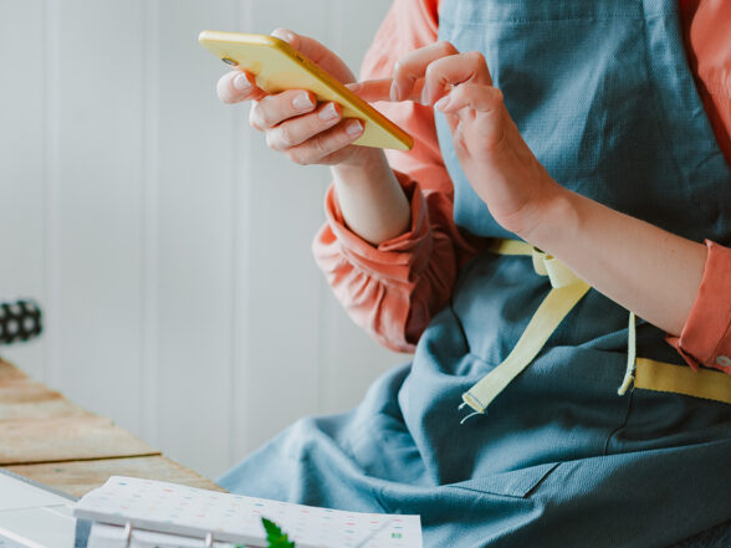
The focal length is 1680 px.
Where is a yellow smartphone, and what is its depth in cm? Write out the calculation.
Position in the image: (302, 77)
Opposite edges: (205, 31), (412, 143)
Apparent span = sqrt((412 - 205)^2 + (143 - 31)^2) = 235 px
Real span: about 14.8 cm
Depth = focal length * real span / apparent span = 1680 * 14.8 / 235 = 105.8 cm
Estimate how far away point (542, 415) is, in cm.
116.4
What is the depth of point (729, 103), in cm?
111.5
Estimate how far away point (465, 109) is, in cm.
106.6
